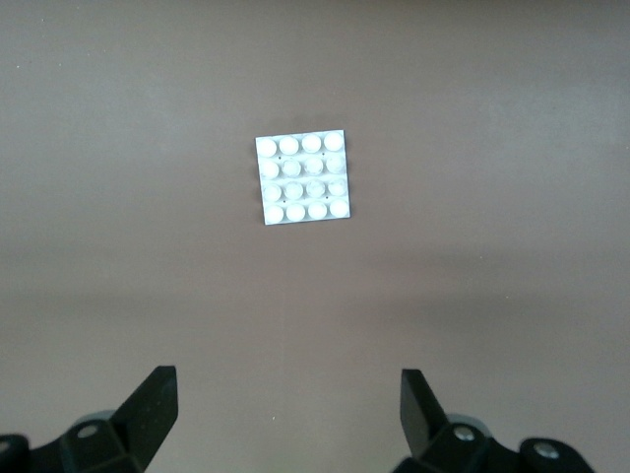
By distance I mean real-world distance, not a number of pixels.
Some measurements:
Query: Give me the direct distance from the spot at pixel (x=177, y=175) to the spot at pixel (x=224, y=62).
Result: approx. 6.9 inches
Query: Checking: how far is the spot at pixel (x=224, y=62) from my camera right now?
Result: approx. 21.1 inches
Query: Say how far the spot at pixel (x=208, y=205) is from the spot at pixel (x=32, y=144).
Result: approx. 10.6 inches
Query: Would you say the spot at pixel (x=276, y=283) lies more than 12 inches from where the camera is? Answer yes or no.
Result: yes
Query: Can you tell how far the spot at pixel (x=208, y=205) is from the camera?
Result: approx. 22.4 inches
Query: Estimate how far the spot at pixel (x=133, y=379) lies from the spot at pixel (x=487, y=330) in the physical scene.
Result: approx. 22.6 inches
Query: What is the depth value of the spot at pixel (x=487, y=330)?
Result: approx. 23.6 inches
